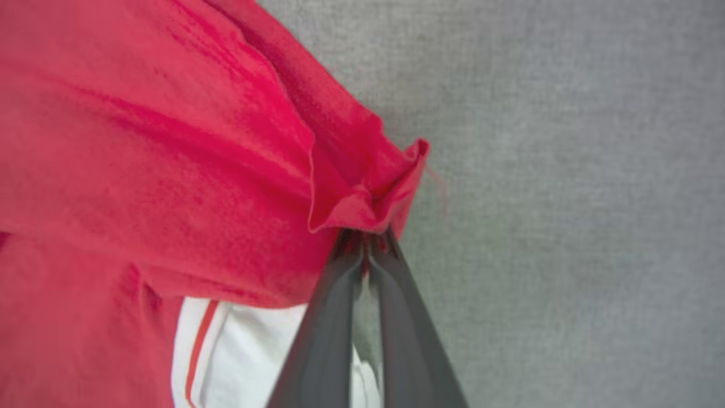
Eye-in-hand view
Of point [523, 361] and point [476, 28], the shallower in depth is point [476, 28].
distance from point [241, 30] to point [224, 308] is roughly 116 mm
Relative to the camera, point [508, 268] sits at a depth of 118 mm.
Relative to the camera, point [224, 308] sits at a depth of 124 mm.
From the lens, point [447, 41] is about 100 mm away.
